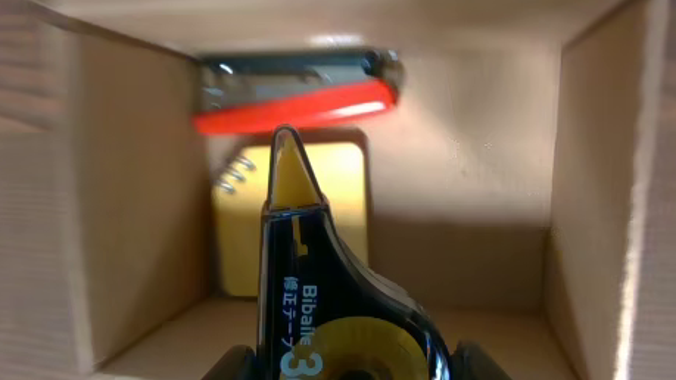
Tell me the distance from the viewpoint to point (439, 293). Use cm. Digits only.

24.7

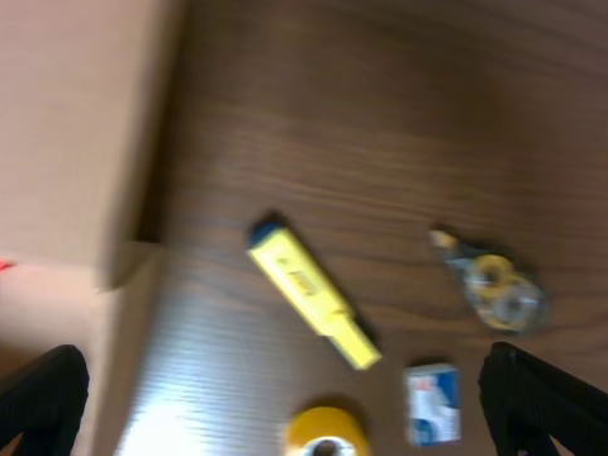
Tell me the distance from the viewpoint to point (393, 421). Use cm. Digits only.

29.8

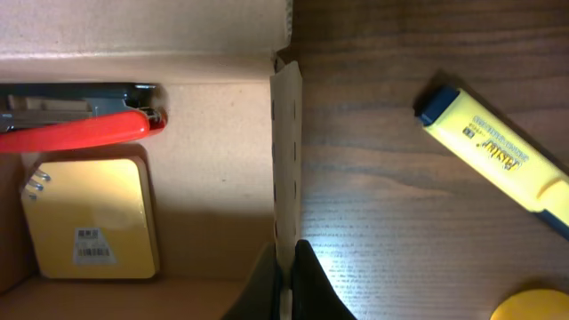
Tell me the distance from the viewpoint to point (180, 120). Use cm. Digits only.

17.0

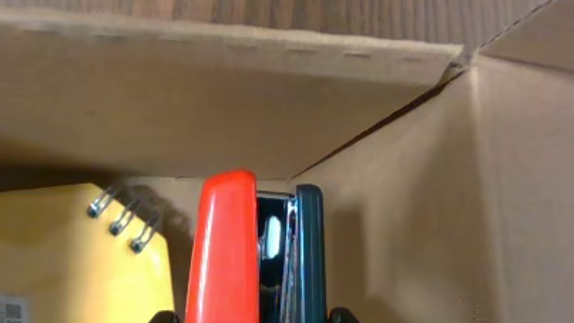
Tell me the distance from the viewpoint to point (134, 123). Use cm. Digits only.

10.4

